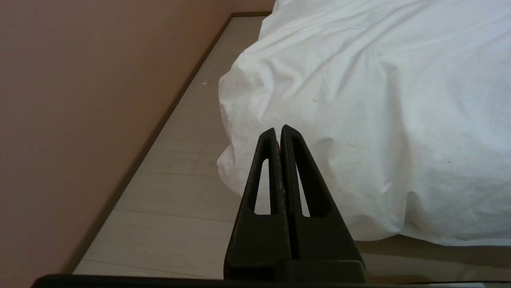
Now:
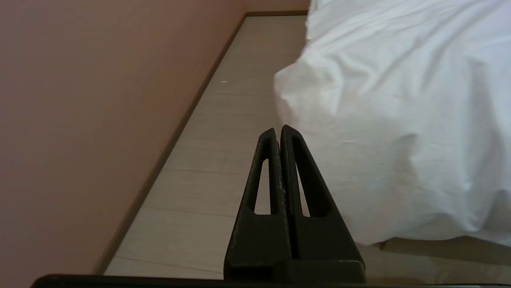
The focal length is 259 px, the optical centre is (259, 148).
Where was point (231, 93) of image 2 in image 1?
[210, 95]
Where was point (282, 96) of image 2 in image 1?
[221, 101]
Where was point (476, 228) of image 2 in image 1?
[398, 229]
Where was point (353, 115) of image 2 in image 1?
[276, 119]
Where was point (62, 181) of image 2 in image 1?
[20, 186]
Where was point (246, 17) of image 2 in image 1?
[232, 18]
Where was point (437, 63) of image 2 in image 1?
[354, 68]
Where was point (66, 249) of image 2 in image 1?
[25, 253]
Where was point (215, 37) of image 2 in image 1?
[196, 39]
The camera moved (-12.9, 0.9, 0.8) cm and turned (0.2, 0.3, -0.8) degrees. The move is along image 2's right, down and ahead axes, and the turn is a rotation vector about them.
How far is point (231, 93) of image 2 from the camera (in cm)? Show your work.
Same point in image 1: (210, 95)
Lens distortion: small
Corrected for the turn = (210, 95) rotated by (-0.2, -0.3, 0.8) degrees = (209, 95)
Disparity in x = 209 − 231 = -22 px
Pixels from centre = 209 − 259 = -50 px
Depth = (focal length × move right − pixels from centre × move ahead) ÷ disparity = (259 × (-12.9) − (-50) × 0.8) ÷ (-22) = (-3341.1 − (-40)) ÷ (-22) = -3301.1 ÷ (-22) = 150.0 cm
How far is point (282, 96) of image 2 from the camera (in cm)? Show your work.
Same point in image 1: (221, 101)
Lens distortion: small
Corrected for the turn = (221, 101) rotated by (-0.2, -0.3, 0.8) degrees = (220, 101)
Disparity in x = 220 − 282 = -62 px
Pixels from centre = 220 − 259 = -39 px
Depth = (focal length × move right − pixels from centre × move ahead) ÷ disparity = (259 × (-12.9) − (-39) × 0.8) ÷ (-62) = (-3341.1 − (-31.2)) ÷ (-62) = -3309.9 ÷ (-62) = 53.4 cm
